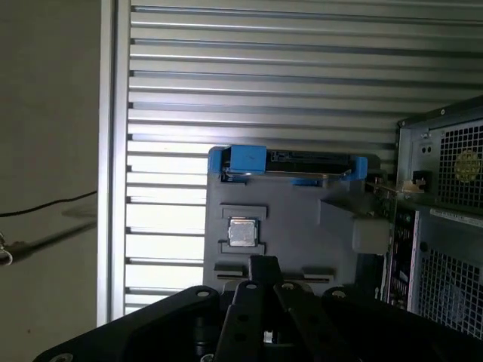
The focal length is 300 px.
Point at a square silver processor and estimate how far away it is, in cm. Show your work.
Position in the image: (242, 229)
Opposite edges: (228, 232), (256, 232)
Size in pixels = 256 - 228 = 28 px
Actual size ≈ 3.5 cm
Distance = focal length · actual size / size in pixels = 300 · 3.5 / 28 = 37.5 cm
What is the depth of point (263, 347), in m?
0.083
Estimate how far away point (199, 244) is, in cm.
38.1
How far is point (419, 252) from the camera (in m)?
0.318
